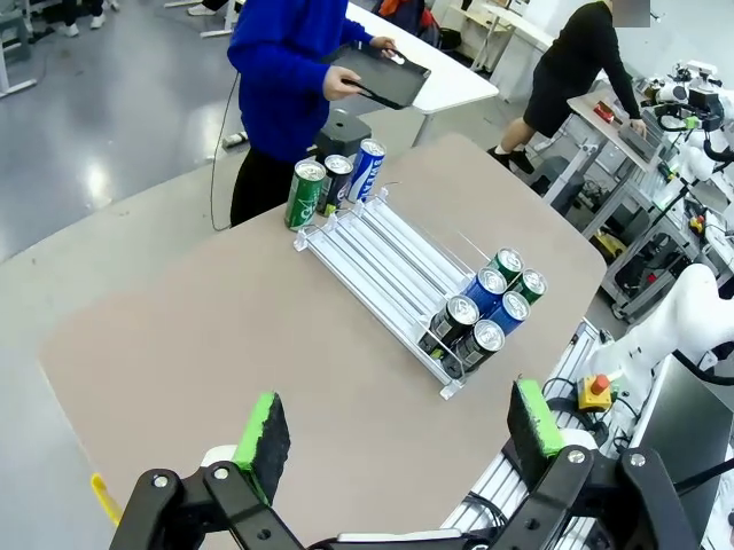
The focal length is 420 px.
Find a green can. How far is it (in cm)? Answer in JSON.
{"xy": [508, 262], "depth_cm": 66.5}
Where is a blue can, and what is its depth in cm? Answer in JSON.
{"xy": [513, 309], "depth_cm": 61.1}
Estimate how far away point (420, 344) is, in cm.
68.6
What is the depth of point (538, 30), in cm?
293.9
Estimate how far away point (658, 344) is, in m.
0.788
